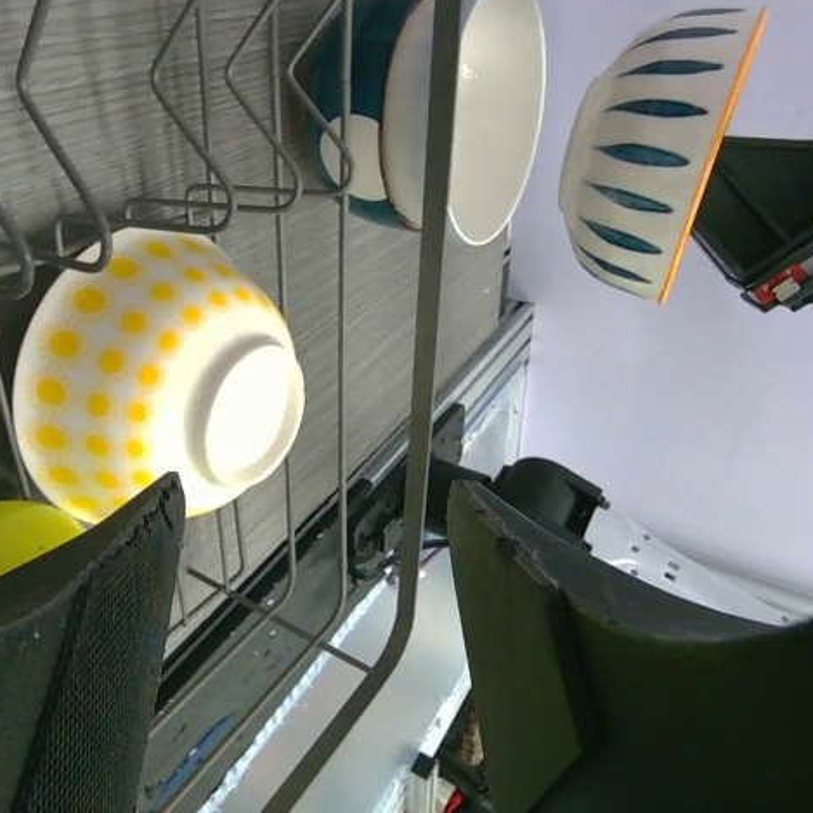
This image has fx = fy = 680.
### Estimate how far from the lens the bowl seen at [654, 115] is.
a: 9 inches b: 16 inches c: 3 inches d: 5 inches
a

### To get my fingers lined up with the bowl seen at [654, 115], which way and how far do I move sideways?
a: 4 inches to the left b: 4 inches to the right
b

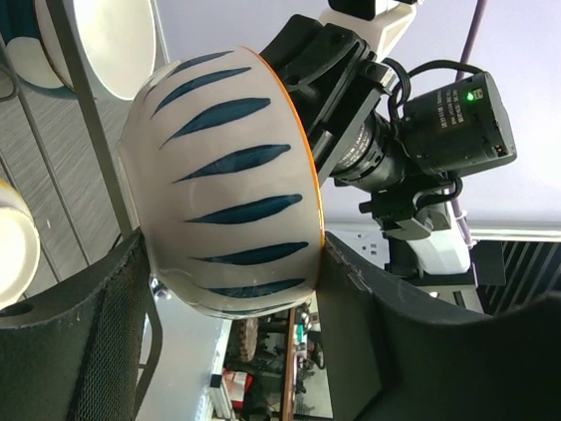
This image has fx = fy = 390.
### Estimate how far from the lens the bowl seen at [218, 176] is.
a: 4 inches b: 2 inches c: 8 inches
a

